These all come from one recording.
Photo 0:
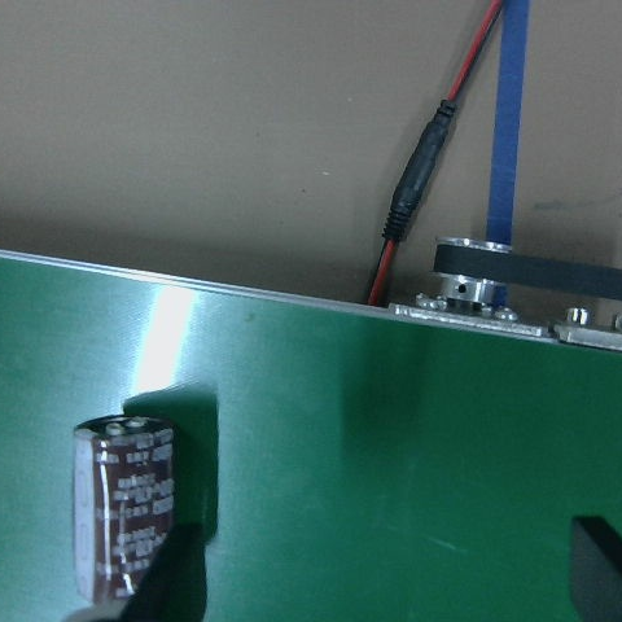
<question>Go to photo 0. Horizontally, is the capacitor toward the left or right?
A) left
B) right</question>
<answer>A</answer>
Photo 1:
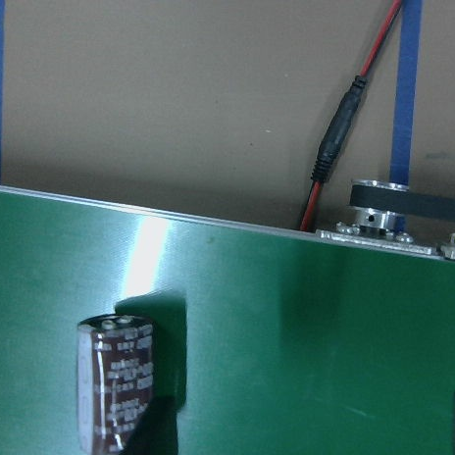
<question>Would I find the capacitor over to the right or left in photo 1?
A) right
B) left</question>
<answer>B</answer>
